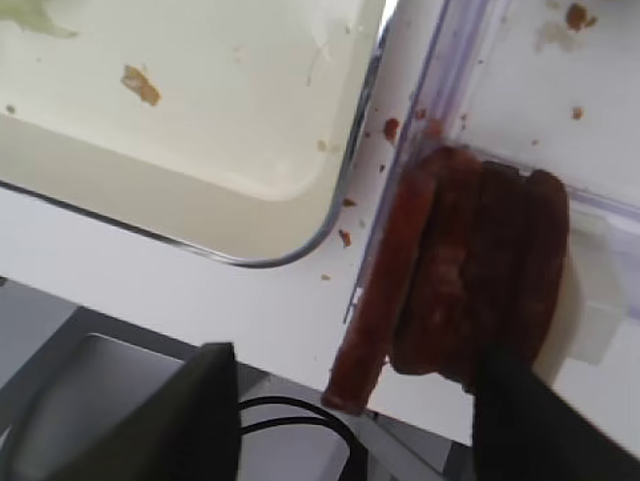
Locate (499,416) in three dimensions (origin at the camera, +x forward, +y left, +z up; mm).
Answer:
(99, -28, -27)

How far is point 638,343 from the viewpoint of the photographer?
0.202 metres

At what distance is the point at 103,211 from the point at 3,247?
0.076 metres

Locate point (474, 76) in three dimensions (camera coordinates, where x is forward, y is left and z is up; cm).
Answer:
(17.6, -4.3, 4.5)

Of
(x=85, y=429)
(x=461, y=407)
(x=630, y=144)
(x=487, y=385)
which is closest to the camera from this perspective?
(x=487, y=385)

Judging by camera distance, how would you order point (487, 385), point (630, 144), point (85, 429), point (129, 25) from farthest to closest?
1. point (85, 429)
2. point (129, 25)
3. point (630, 144)
4. point (487, 385)

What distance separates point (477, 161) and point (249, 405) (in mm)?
279

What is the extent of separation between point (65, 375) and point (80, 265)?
0.239m

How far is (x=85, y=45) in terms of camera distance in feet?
0.657

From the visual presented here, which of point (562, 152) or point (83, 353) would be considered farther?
point (83, 353)

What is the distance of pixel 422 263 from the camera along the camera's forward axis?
0.467ft

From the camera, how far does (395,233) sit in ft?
0.428

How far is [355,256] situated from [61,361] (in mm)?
307

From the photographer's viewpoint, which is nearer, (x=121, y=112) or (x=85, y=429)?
(x=121, y=112)

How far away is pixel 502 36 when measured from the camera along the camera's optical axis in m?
0.169

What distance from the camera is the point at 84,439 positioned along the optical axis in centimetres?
44.6

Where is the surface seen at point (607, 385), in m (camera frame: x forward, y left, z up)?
(0.213, -0.095, -0.048)

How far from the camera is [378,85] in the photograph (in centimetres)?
18.4

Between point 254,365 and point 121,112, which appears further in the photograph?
point 254,365

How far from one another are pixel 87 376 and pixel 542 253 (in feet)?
1.314

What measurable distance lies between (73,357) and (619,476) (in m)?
0.444

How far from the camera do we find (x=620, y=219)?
18.4 centimetres

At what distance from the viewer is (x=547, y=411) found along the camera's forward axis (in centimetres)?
9.1
